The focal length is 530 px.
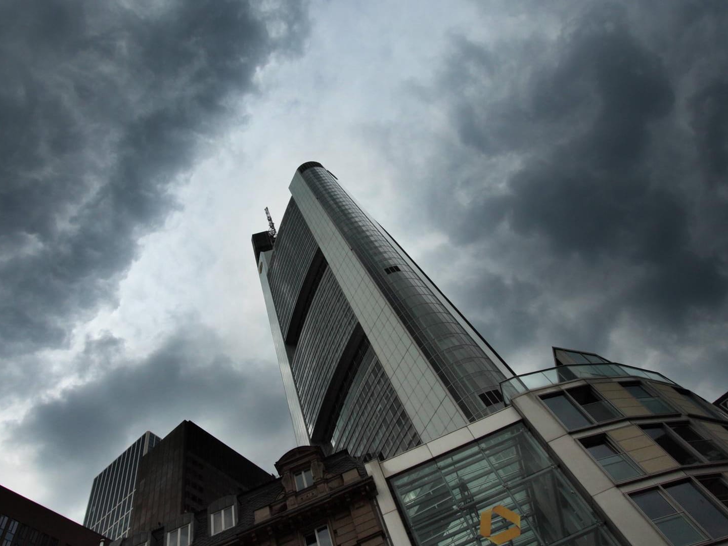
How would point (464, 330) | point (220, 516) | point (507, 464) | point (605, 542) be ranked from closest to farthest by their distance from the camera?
1. point (605, 542)
2. point (507, 464)
3. point (220, 516)
4. point (464, 330)

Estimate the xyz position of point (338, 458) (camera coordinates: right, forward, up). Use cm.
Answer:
(-167, 3426, -1212)

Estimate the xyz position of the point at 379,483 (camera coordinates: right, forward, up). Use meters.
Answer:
(0.83, 28.78, -11.48)

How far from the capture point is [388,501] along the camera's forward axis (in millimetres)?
27855

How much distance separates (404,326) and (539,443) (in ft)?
173

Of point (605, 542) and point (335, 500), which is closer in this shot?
point (605, 542)

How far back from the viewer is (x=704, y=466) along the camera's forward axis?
2466cm

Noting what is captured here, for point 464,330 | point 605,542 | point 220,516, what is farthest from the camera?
point 464,330

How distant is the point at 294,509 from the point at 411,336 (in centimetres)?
5071

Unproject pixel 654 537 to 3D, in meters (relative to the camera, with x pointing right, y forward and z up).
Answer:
(11.42, 21.63, -10.46)

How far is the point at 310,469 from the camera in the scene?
32.3 m

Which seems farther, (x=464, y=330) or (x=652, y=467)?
(x=464, y=330)

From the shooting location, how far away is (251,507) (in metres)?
32.5

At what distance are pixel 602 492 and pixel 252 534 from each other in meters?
17.9

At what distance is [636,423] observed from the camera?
1078 inches

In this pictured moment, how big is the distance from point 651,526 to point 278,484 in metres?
20.9

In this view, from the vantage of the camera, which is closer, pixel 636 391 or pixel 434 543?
pixel 434 543

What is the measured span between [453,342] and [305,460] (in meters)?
46.4

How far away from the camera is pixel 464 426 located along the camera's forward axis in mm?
29662

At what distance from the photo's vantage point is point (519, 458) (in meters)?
27.8

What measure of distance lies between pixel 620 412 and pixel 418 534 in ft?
39.8

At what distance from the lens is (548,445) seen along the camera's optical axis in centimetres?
2682

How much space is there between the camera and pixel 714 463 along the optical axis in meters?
24.9
